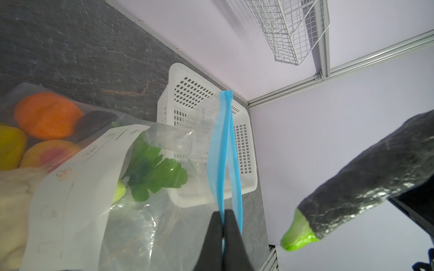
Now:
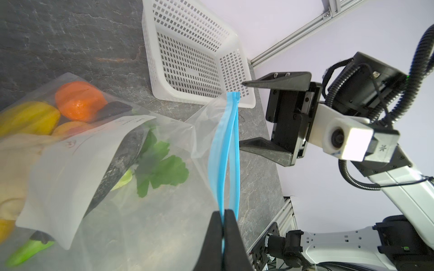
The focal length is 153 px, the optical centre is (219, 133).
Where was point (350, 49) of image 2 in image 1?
[337, 110]
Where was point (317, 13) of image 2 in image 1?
[310, 74]
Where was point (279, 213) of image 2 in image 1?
[263, 265]
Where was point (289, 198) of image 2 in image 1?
[274, 247]
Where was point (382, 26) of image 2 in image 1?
[365, 96]
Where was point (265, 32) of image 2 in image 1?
[264, 81]
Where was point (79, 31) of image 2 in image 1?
[91, 61]
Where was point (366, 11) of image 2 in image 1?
[351, 81]
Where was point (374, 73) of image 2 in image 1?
moved
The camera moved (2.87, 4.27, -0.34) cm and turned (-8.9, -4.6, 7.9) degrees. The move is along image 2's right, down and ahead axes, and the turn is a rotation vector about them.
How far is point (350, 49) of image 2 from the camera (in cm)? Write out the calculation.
Match in image 1: (337, 110)
Lens distortion: small, but non-square pixels can throw off triangulation
Estimated depth: about 62.0 cm
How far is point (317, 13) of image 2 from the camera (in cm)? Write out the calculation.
Match in image 1: (310, 74)
Lens distortion: small, but non-square pixels can throw off triangulation
Estimated depth: about 64.8 cm
